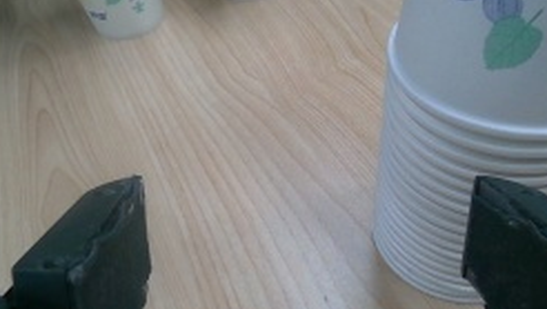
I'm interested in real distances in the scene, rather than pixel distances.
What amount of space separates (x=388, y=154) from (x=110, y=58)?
0.779 ft

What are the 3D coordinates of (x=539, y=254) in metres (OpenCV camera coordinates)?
(0.042, 0.016, 0.077)

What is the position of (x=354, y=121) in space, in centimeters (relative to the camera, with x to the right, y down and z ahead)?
(4.5, -1.8, 27.1)

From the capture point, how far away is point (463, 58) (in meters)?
0.12

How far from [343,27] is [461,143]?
21.5cm

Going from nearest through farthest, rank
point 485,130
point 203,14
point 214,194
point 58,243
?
point 58,243 < point 485,130 < point 214,194 < point 203,14

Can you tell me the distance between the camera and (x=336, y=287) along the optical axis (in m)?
0.20

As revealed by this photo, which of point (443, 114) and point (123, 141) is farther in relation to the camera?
point (123, 141)

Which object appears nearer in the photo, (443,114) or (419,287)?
(443,114)

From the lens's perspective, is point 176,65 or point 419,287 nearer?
point 419,287

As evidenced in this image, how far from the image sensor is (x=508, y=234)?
0.277 feet

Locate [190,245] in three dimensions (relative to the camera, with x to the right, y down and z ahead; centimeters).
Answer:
(-3.9, 4.3, 22.6)

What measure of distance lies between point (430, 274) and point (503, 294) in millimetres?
104

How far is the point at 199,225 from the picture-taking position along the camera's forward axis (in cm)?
23.4

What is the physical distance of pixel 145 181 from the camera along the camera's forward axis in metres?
0.26

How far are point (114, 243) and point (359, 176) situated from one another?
0.586ft

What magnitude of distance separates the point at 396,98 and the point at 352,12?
21.1 cm

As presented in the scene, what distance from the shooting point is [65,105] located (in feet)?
1.02

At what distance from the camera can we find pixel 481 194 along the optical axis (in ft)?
0.31

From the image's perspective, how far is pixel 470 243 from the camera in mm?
99

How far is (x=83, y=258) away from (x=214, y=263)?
0.504 feet

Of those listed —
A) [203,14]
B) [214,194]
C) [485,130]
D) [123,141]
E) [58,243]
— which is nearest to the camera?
[58,243]

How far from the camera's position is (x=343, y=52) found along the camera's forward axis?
0.32m
